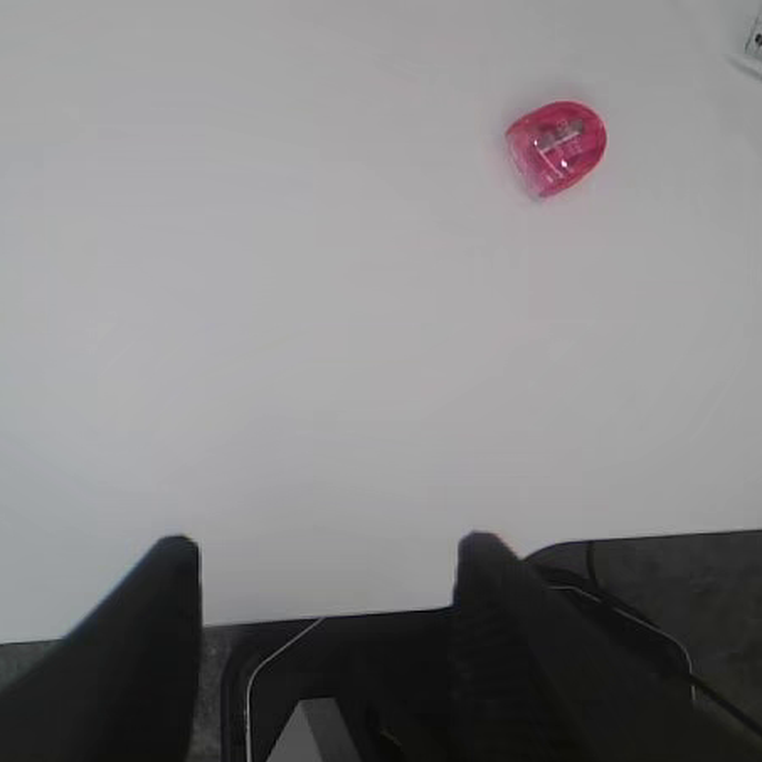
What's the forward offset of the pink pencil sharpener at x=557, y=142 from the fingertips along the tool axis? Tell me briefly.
Looks like 28.1 cm.
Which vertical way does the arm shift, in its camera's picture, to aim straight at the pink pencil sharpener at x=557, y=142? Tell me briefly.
Should be up.
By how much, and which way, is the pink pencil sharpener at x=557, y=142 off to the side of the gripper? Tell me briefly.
10.4 cm right, roughly.
